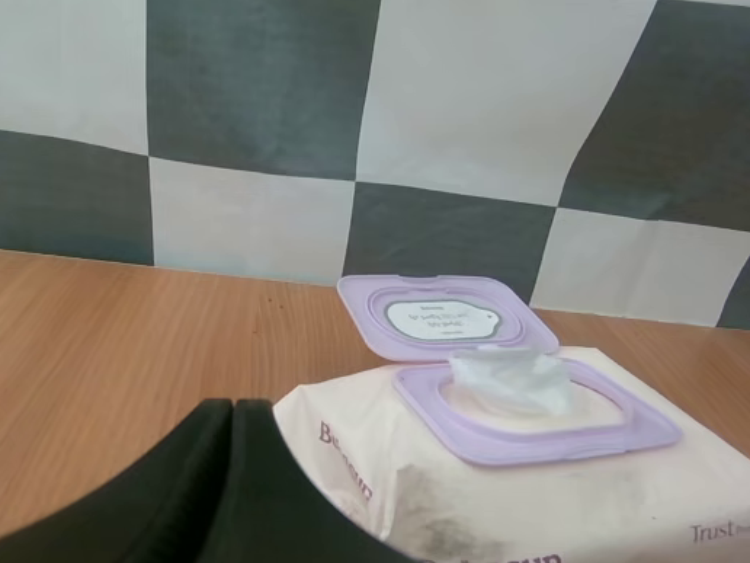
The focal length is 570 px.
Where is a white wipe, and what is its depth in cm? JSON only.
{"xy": [503, 378], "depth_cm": 22.3}
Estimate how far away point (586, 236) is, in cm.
43.0
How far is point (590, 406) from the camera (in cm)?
23.7
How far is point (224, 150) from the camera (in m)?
0.413
